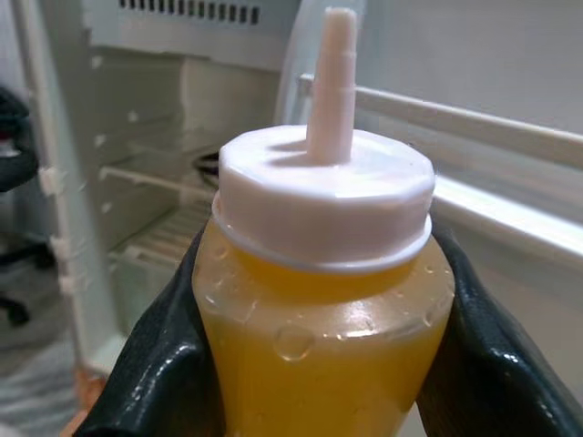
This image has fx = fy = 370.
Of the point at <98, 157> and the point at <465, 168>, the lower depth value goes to the point at <465, 168>.
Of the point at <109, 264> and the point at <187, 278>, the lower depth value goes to the point at <187, 278>.
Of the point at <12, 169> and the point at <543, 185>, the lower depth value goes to the point at <543, 185>.
